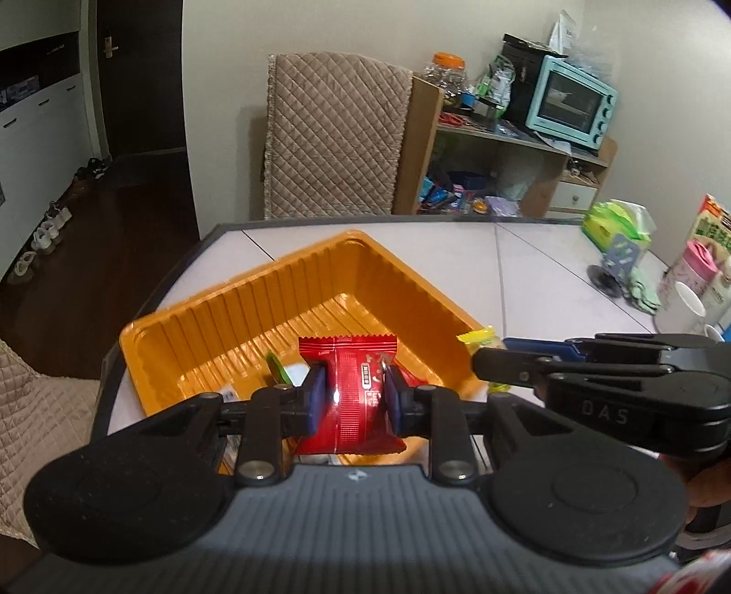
* **viewer distance to the point at column 385, row 88:** 35.9 inches
* **range to the point at column 596, row 313:** 17.4 inches
* **estimated depth of the point at column 397, row 37:** 38.0 inches
* **range to the point at column 302, row 172:** 40.3 inches
